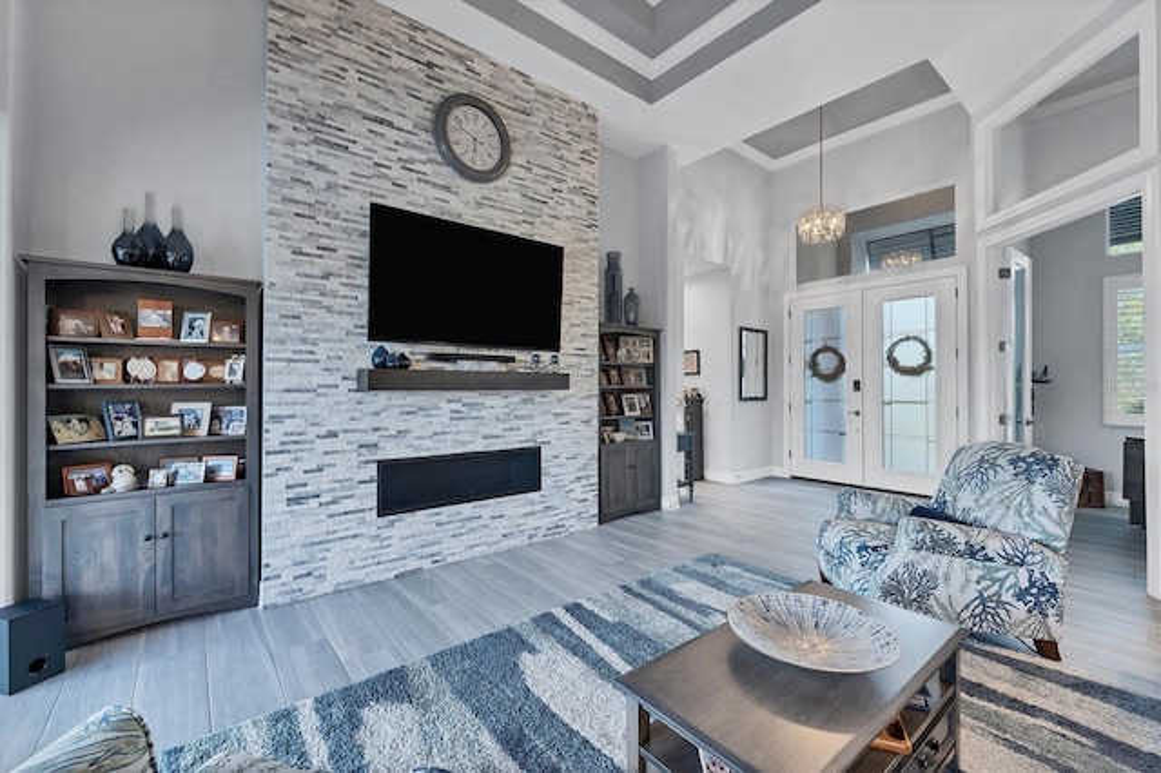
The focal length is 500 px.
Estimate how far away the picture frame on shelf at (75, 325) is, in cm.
246.3
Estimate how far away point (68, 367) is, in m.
2.45
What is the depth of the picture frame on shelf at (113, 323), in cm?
258.8
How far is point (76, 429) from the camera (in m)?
2.47
